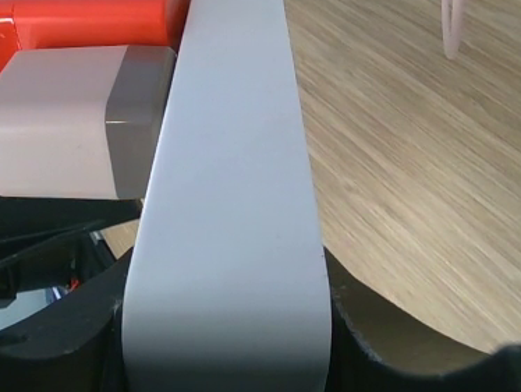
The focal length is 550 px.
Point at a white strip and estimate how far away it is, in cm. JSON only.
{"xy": [226, 315], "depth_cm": 8.1}
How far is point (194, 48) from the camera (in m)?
0.139
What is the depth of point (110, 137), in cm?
12.2
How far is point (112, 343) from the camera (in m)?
0.077
